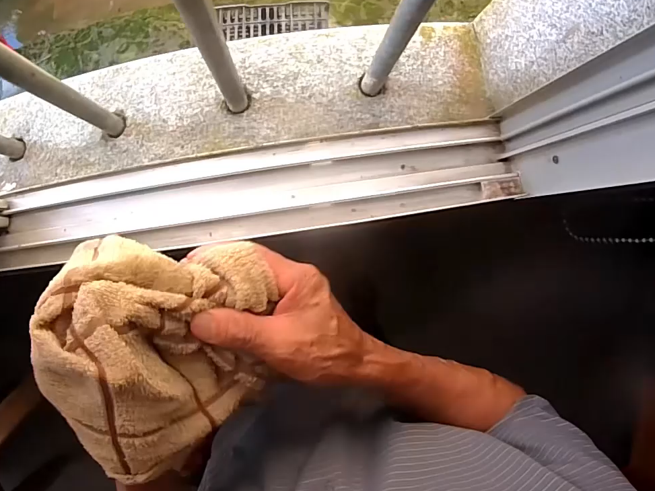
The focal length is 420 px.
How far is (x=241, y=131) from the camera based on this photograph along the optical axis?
40.4 cm

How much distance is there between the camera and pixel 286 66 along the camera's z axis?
0.402m

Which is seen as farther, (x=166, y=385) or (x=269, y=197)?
(x=269, y=197)

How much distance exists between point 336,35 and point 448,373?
0.354 meters

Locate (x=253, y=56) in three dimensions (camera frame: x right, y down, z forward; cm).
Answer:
(-7.8, -19.7, 39.9)

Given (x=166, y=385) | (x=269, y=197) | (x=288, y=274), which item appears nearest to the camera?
(x=166, y=385)

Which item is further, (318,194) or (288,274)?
(318,194)

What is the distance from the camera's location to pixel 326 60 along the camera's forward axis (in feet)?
1.332

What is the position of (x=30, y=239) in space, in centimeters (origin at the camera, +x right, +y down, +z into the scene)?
(-29.5, 0.1, 33.7)

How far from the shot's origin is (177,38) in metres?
1.371

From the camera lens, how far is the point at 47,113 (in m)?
0.382

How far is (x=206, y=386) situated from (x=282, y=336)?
69 millimetres

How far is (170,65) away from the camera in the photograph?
392 mm

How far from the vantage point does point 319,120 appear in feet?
1.343

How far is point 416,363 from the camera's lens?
31.1 cm

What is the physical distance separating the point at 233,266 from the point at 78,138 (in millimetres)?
281

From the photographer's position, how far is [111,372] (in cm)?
18.8

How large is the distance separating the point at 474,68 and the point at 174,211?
1.169 ft

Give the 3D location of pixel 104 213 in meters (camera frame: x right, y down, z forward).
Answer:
(-0.211, -0.027, 0.353)

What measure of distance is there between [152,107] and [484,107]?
36.3 cm

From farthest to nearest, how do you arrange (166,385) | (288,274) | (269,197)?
(269,197), (288,274), (166,385)

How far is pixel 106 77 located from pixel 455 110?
388 millimetres
